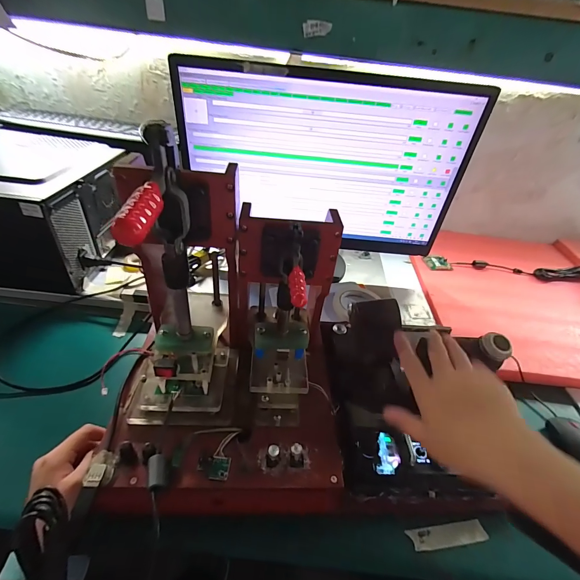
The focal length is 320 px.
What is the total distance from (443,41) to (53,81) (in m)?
0.846

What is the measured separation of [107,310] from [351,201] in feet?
1.605

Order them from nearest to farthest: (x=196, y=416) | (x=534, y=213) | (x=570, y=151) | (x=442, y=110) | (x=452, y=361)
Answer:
(x=452, y=361) < (x=196, y=416) < (x=442, y=110) < (x=570, y=151) < (x=534, y=213)

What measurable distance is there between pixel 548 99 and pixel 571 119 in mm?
78

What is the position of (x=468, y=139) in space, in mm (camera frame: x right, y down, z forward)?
(292, -247, 520)

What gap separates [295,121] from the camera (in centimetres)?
52.0

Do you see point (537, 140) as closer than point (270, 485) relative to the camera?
No

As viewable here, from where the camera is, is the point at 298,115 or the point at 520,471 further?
the point at 298,115

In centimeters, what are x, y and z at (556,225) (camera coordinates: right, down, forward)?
(69.8, -17.0, 83.0)

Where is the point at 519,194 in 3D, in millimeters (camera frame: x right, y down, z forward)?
(587, -245, 809)

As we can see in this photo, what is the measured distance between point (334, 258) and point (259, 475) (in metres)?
0.238

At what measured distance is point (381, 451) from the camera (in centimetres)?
36.1

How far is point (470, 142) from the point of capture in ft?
1.716

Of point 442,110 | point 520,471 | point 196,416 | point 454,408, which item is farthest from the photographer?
point 442,110

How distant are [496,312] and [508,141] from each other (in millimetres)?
425

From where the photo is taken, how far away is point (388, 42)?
34.7 centimetres

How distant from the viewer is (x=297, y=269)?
0.272 meters

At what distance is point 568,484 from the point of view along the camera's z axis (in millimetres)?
228

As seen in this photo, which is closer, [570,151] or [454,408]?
[454,408]

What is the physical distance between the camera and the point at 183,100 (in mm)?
503

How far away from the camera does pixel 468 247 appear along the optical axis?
888 mm

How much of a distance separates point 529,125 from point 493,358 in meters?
0.664

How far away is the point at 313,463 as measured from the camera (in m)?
0.336
